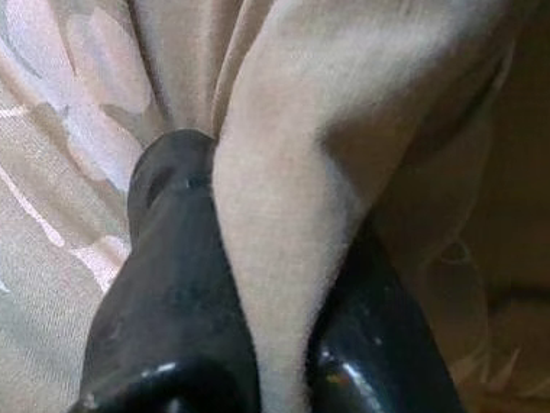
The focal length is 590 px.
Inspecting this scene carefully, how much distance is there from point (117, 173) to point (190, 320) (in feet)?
0.17

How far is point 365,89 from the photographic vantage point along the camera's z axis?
0.193 ft

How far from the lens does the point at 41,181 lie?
0.320 feet

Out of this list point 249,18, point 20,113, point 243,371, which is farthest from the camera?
point 20,113

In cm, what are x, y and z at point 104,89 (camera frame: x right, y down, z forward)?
(-2.9, -2.0, 9.8)

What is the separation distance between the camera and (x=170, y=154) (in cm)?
8.2

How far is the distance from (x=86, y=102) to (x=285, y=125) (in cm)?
5.2

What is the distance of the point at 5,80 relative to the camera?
99 millimetres

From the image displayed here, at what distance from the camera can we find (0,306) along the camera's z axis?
0.09m

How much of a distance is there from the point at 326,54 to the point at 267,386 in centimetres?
3.4

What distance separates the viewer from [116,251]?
0.309 ft

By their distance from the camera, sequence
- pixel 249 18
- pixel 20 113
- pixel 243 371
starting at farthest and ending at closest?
pixel 20 113, pixel 249 18, pixel 243 371

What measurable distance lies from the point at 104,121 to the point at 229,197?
46 mm

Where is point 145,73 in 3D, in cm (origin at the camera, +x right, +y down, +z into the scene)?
(-2.2, -2.2, 9.7)

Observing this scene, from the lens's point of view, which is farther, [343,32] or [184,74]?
[184,74]

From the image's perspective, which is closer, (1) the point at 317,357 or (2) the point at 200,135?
(1) the point at 317,357

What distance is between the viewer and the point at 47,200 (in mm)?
97

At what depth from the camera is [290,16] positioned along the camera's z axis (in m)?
0.06

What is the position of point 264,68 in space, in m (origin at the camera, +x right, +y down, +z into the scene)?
(-0.001, -0.015, 0.065)

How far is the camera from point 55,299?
0.296 ft

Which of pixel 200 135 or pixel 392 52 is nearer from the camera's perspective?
pixel 392 52

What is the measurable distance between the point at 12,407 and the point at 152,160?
0.139 feet

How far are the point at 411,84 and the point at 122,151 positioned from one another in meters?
0.06
